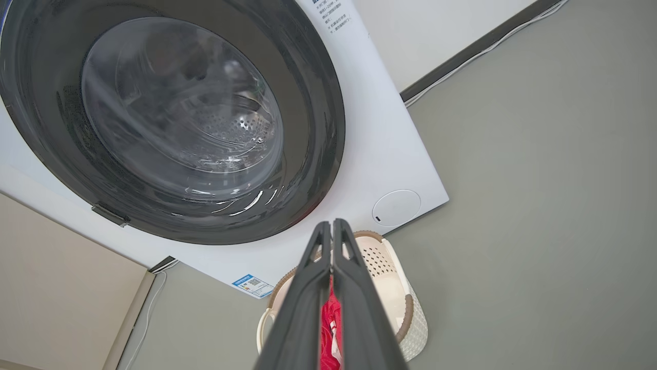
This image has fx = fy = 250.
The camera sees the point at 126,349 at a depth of 1116 mm.
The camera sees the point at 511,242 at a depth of 451 mm.
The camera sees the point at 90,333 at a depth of 999 mm.
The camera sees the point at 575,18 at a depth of 651 mm.
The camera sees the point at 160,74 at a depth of 359 mm.
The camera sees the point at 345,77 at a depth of 370 mm.
